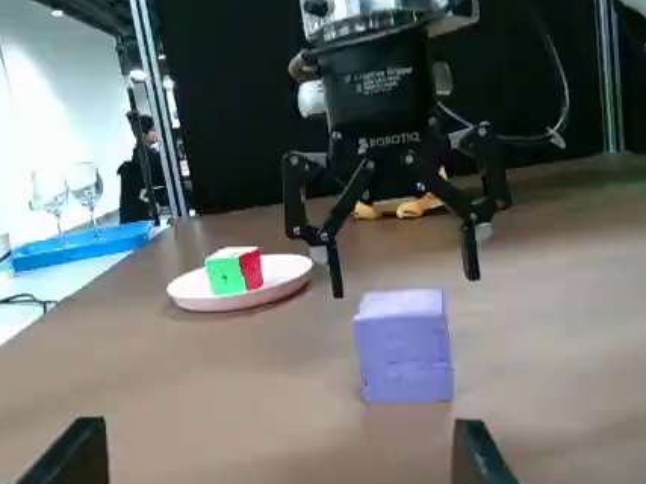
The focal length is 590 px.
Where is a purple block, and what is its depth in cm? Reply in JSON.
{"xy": [400, 325], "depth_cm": 38.4}
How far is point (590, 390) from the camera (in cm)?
37.2
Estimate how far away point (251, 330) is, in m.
0.59
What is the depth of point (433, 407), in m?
0.38
